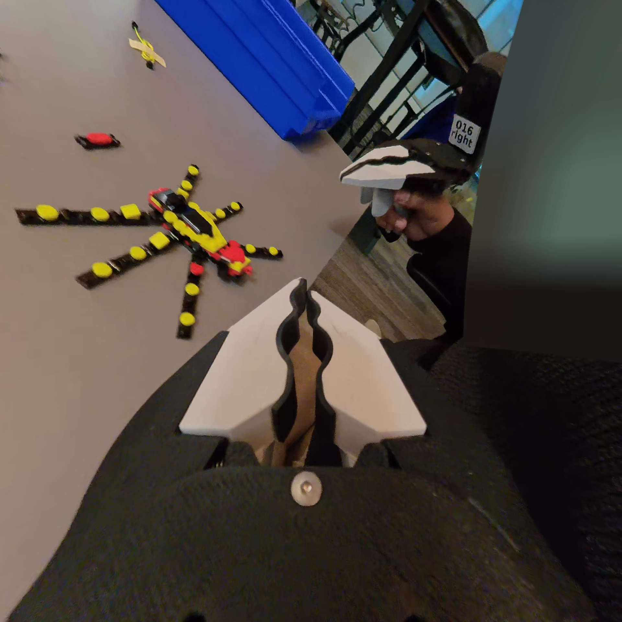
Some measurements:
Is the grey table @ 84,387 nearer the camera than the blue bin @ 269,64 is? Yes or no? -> Yes
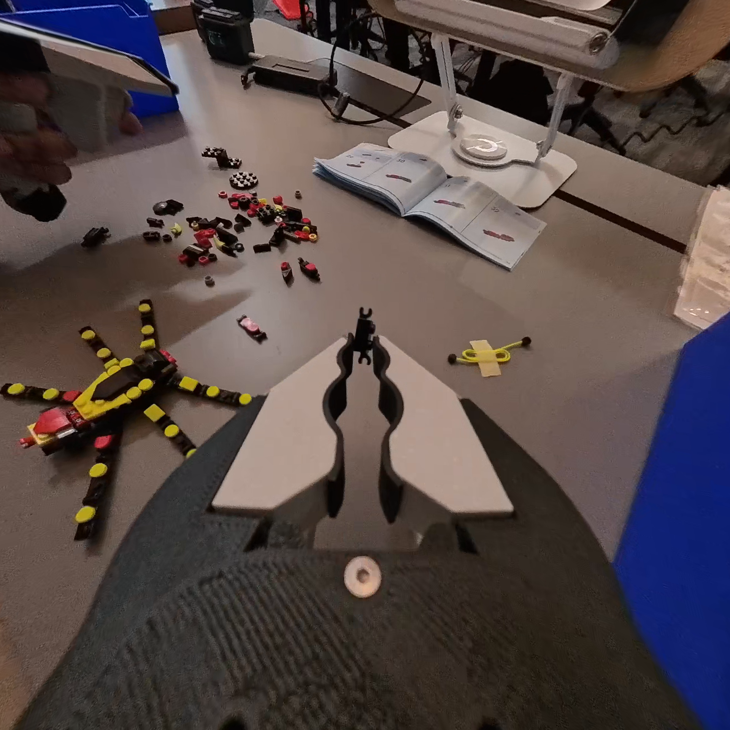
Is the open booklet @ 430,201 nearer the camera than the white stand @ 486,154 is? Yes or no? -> Yes
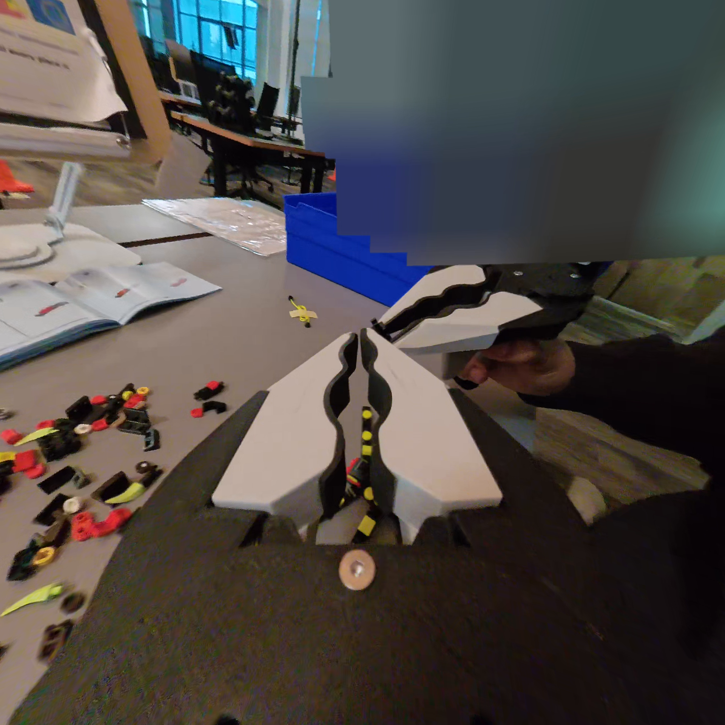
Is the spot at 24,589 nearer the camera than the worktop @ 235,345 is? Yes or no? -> Yes
